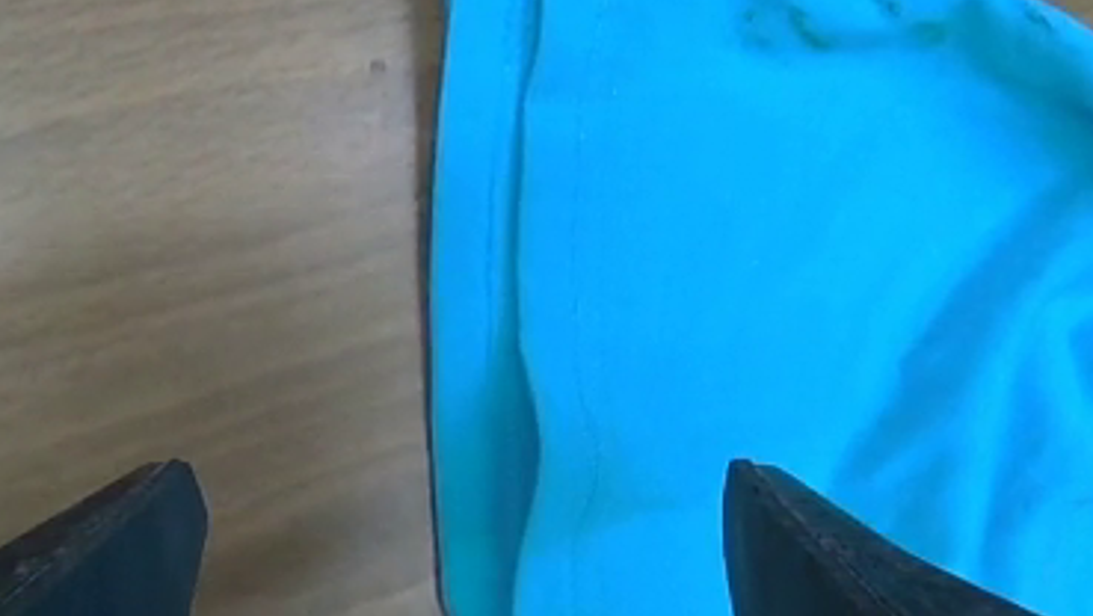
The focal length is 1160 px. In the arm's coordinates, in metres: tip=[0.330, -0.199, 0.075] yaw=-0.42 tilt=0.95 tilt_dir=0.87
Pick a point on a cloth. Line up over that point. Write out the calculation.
Cloth: at (836, 211)
Spot straight below the gripper: (346, 453)
Error right in the image ≈ 0.101 m
Error up in the image ≈ 0.047 m
Image right, in the arm's axes = (cos(yaw), sin(yaw)) = (cos(-0.42), sin(-0.42)) = (0.913, -0.408)
Image up, in the arm's axes = (-sin(yaw), cos(yaw)) = (0.408, 0.913)
Move = error right · image right + error up · image up = 0.101 · (0.913, -0.408) + 0.047 · (0.408, 0.913) = (0.111, 0.002) m
Target = tip + move = (0.330, -0.199) + (0.111, 0.002) = (0.441, -0.197) m
Length of the move = √(0.111² + 0.002²) = 0.111 m
Lined up before the move (within 0.02 m)? 0.111 ≥ 0.02, so no
